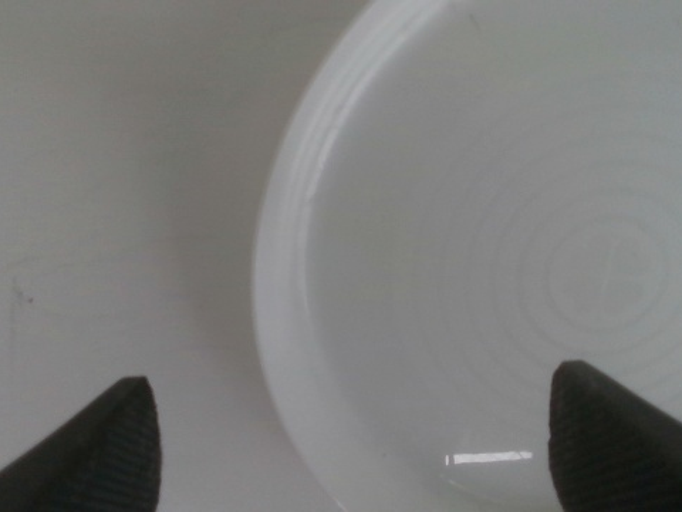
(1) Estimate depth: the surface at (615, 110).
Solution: Approximately 16.2 centimetres
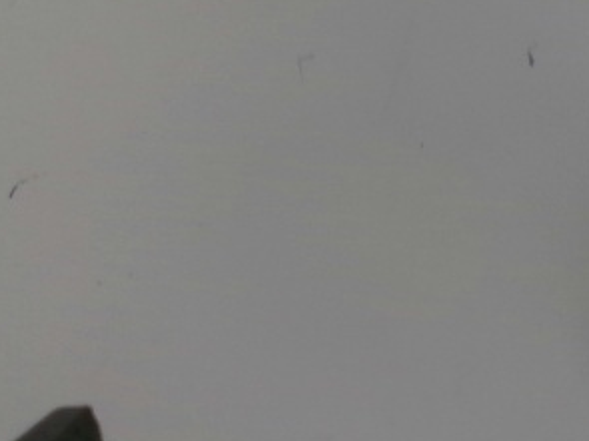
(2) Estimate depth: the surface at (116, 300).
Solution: Approximately 42.8 centimetres
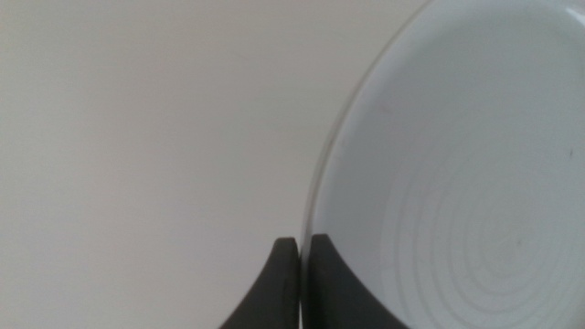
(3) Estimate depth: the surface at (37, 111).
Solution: Approximately 20.3 centimetres
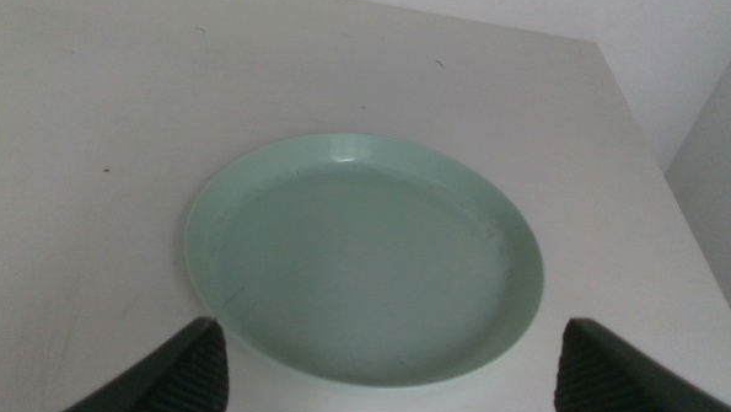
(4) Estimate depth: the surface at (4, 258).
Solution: Approximately 27.8 centimetres
